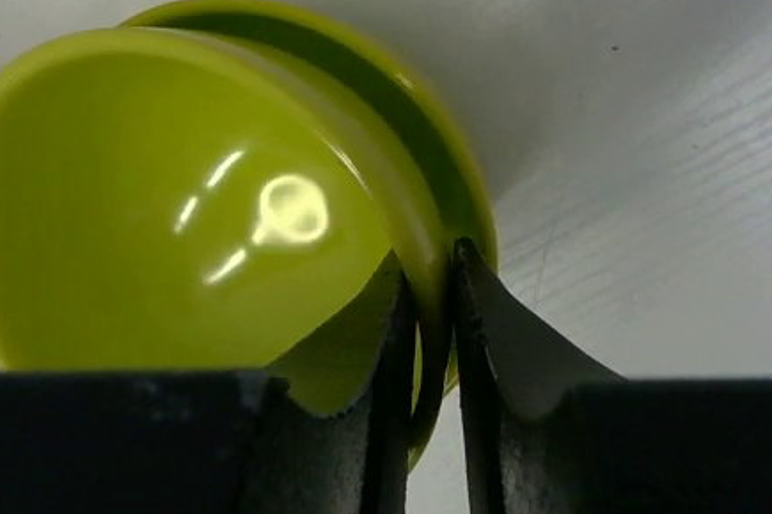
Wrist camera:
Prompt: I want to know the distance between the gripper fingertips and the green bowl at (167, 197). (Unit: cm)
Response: approx. 7.6 cm

